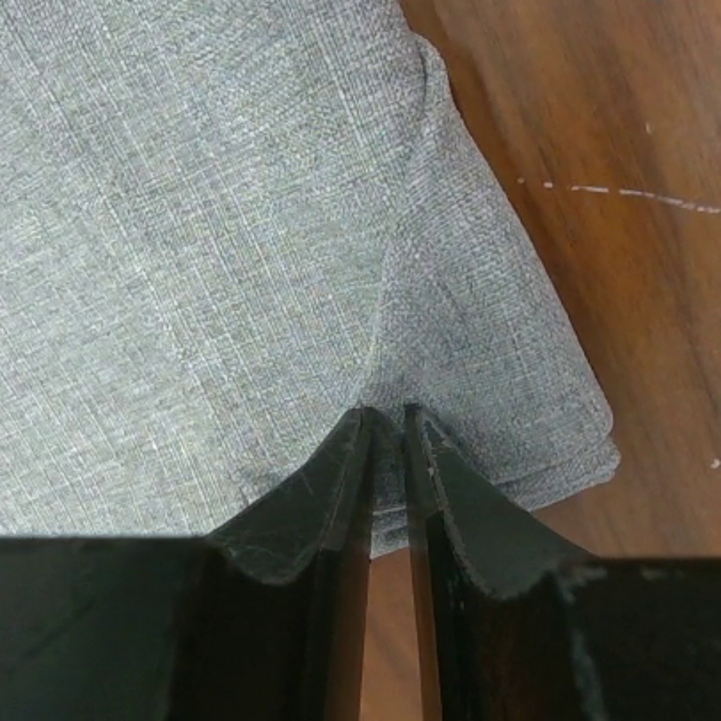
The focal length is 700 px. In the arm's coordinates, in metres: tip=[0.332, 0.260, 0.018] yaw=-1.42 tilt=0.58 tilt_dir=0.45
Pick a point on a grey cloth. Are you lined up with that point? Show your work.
Grey cloth: at (160, 205)
Spot straight below the gripper: (387, 423)
Offset right in the picture ≈ -0.048 m
Offset up in the picture ≈ 0.045 m
Picture right, in the arm's axes = (cos(yaw), sin(yaw)) = (cos(-1.42), sin(-1.42)) = (0.150, -0.989)
Picture up, in the arm's axes = (-sin(yaw), cos(yaw)) = (0.989, 0.150)
Move = offset right * picture right + offset up * picture up = -0.048 * (0.150, -0.989) + 0.045 * (0.989, 0.150) = (0.037, 0.054) m
Target = tip + move = (0.332, 0.260) + (0.037, 0.054) = (0.369, 0.314) m
Length of the move = sqrt(0.037^2 + 0.054^2) = 0.065 m
Lined up (within 0.02 m)? 0.065 >= 0.02, so no
